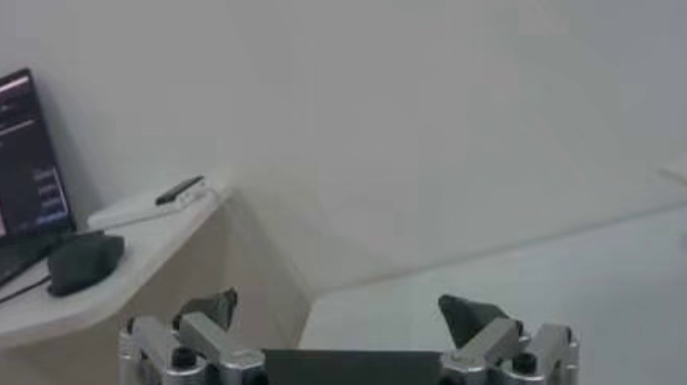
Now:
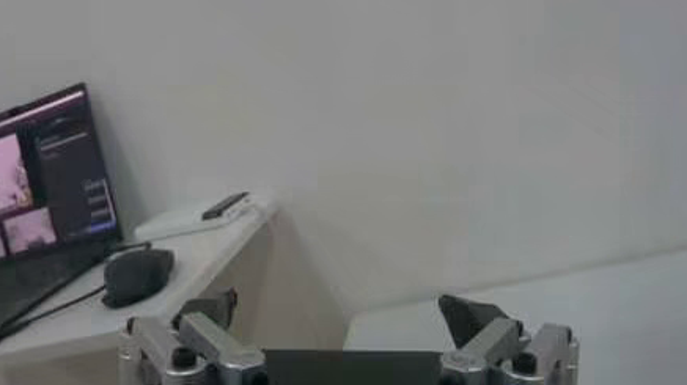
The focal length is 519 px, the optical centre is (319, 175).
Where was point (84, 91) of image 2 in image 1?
[28, 77]
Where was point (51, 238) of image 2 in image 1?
[0, 230]
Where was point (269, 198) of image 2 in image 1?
[225, 182]
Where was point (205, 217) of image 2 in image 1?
[158, 203]
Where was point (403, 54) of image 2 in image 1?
[355, 30]
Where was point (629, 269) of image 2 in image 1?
[582, 239]
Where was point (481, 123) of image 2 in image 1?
[435, 99]
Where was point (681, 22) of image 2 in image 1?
out of view
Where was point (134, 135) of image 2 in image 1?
[84, 122]
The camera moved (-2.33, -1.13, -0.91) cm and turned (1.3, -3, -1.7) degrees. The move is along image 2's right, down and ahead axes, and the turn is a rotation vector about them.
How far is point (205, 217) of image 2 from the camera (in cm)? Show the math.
Match in image 1: (158, 203)
Lens distortion: small
Without the rotation = (158, 203) rotated by (-1.3, 3, 1.7) degrees = (186, 210)
Parallax in x = 186 - 205 = -19 px
Pixels from centre = 186 - 319 = -133 px
Depth = (focal length × move right - pixels from centre × move ahead) / parallax = (519 × (-2.33) - (-133) × (-0.91)) / (-19) = (-1209.27 - 121.03) / (-19) = -1330.3 / (-19) = 70.0 cm
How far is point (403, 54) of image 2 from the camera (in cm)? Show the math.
Match in image 1: (355, 30)
Lens distortion: small
Without the rotation = (355, 30) rotated by (-1.3, 3, 1.7) degrees = (386, 43)
Parallax in x = 386 - 403 = -17 px
Pixels from centre = 386 - 319 = 67 px
Depth = (focal length × move right - pixels from centre × move ahead) / parallax = (519 × (-2.33) - 67 × (-0.91)) / (-17) = (-1209.27 - (-60.97)) / (-17) = -1148.3 / (-17) = 67.5 cm
